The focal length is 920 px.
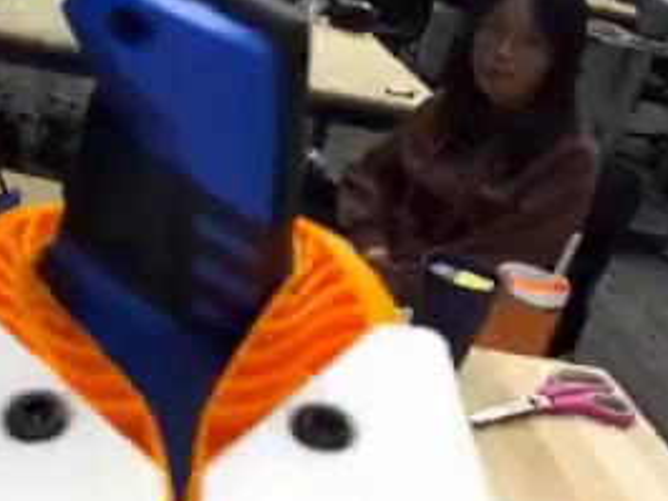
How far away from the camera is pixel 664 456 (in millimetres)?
945

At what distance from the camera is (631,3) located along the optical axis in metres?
3.74

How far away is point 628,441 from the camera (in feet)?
3.13

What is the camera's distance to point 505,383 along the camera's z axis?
0.97m

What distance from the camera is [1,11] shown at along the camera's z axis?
192.0 cm

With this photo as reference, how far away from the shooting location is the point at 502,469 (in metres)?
0.83

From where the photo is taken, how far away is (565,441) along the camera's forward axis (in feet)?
3.00
